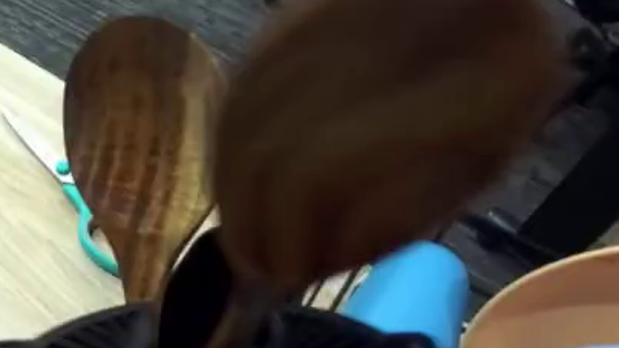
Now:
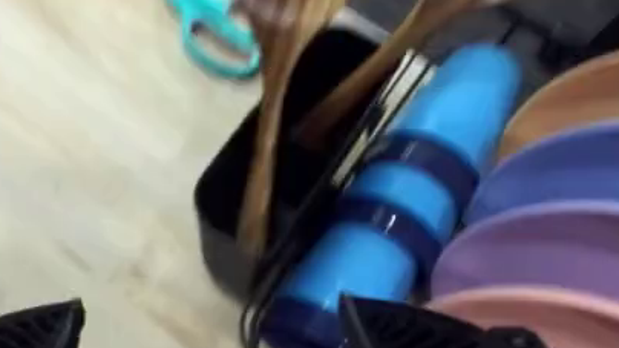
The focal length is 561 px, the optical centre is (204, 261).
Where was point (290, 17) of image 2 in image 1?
[149, 226]
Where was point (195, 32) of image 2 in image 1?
[92, 233]
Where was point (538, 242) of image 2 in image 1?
out of view
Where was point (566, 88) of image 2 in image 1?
[526, 292]
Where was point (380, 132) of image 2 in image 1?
hidden
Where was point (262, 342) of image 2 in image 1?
out of view
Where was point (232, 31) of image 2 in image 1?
hidden
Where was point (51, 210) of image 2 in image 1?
out of view
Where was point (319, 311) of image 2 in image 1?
out of view
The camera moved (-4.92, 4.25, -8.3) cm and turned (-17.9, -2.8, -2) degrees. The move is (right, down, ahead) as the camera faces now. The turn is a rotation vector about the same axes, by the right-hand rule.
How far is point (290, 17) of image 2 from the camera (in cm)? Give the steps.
Match in image 1: (149, 226)
Lens distortion: small
With the camera's turn undone = (149, 226) rotated by (17.9, 2.8, 2) degrees = (178, 39)
Shift in x = 178 - 290 = -112 px
Pixels from centre = 178 - 204 = -26 px
Depth = (focal length * move right - pixels from centre * move ahead) / shift = (561 * (-4.92) - (-26) * (-8.3)) / (-112) = (-2760.12 - 215.8) / (-112) = -2975.92 / (-112) = 26.6 cm
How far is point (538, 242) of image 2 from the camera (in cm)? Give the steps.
Match in image 1: out of view, so can't triangulate
Estimated depth ~ 30.4 cm
